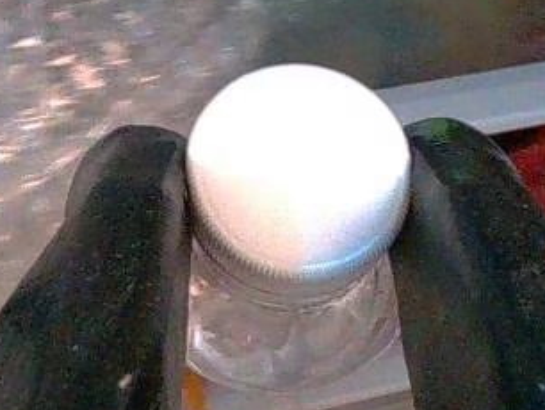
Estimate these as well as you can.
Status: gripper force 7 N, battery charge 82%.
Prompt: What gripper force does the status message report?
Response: 7 N

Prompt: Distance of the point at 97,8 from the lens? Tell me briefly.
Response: The camera is 175 mm from the point at 97,8.

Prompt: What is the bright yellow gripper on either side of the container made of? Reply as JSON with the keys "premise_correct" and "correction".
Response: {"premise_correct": false, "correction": "The gripper fingers are black or very dark, not bright yellow."}

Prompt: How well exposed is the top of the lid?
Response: Overexposed, nearly pure white

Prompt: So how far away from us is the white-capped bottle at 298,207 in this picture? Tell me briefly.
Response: I'd say 87 mm.

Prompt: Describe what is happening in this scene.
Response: Two dark gripper fingers are on either side of a clear container with a white ridged lid. Behind it are a mottled, shiny surface, a pale strip and a bit of red at the right edge.

